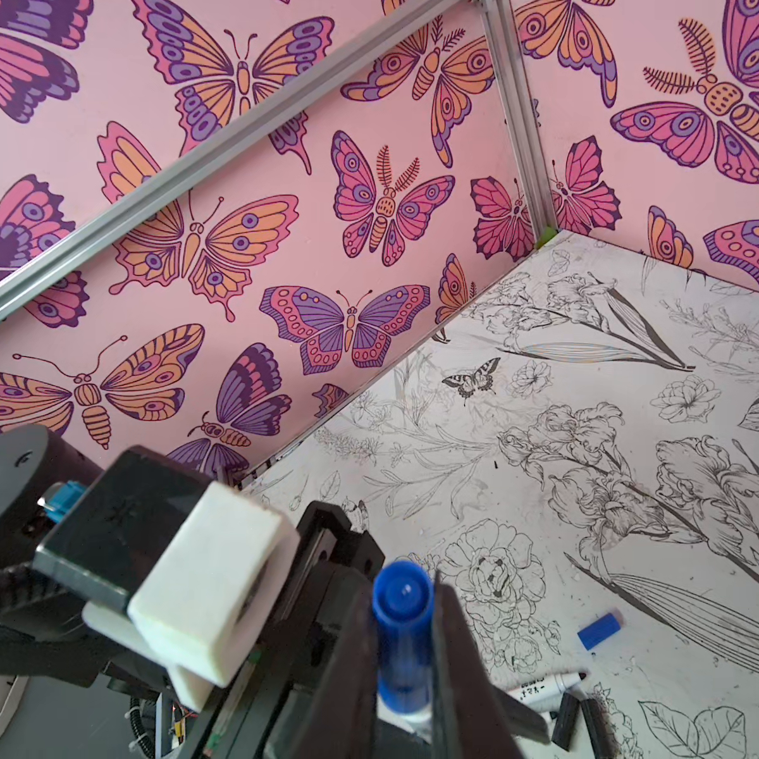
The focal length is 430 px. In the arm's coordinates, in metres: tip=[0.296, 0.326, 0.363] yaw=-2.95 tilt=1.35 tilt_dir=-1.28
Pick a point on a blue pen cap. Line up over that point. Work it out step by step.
Blue pen cap: pixel (401, 604)
Where the gripper would land: below the picture
Error right in the picture ≈ 0.006 m
Error up in the picture ≈ -0.003 m
Picture right, in the arm's axes = (cos(yaw), sin(yaw)) = (cos(-2.95), sin(-2.95)) = (-0.982, -0.190)
Picture up, in the arm's axes = (-sin(yaw), cos(yaw)) = (0.190, -0.982)
Move = error right × picture right + error up × picture up = 0.006 × (-0.982, -0.190) + (-0.003) × (0.190, -0.982) = (-0.006, 0.002) m
New position = tip + move = (0.296, 0.326) + (-0.006, 0.002) = (0.290, 0.328) m
Length of the move = √((-0.006)² + 0.002²) = 0.006 m
Lined up already (within 0.02 m)? 0.006 < 0.02, so yes
